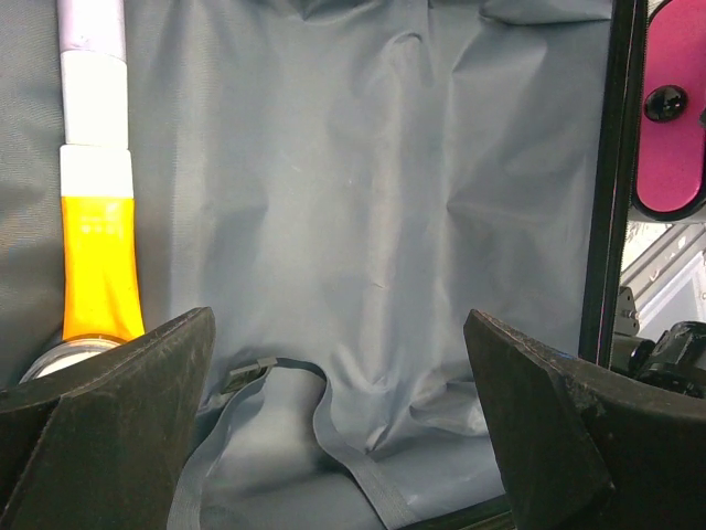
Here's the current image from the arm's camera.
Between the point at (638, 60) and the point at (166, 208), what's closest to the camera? The point at (166, 208), by the look of it.
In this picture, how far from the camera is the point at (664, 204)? Roughly 37.9 cm from the viewpoint.
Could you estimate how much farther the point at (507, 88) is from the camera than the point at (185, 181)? It's 10.0 cm farther away.
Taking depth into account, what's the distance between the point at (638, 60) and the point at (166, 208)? Estimated: 32.1 cm.
